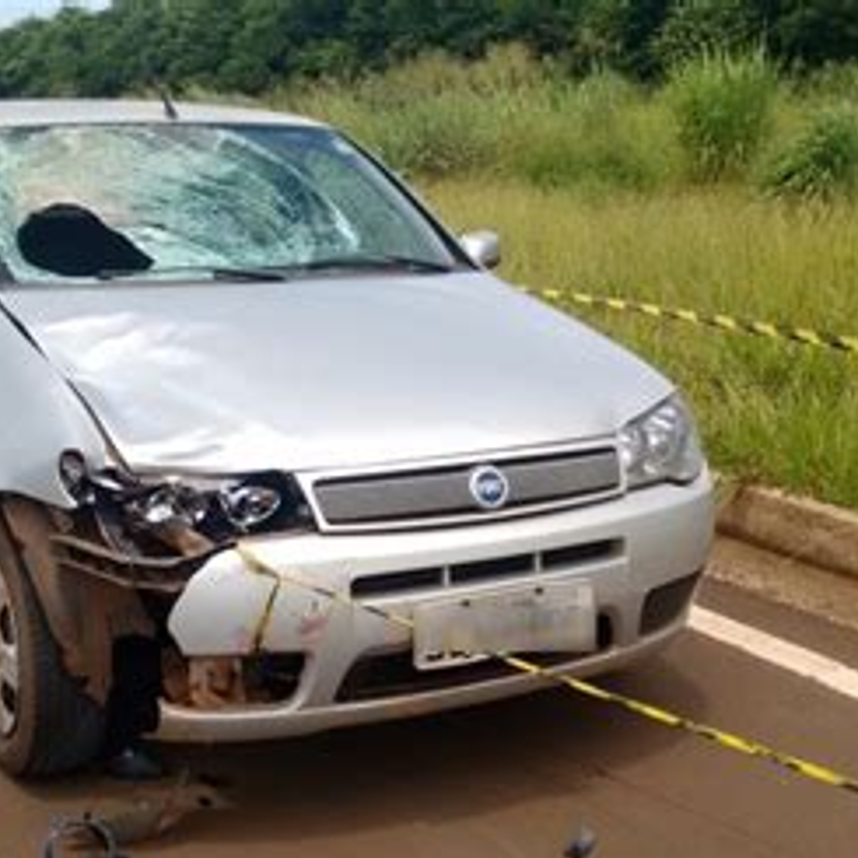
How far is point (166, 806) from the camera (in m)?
3.61
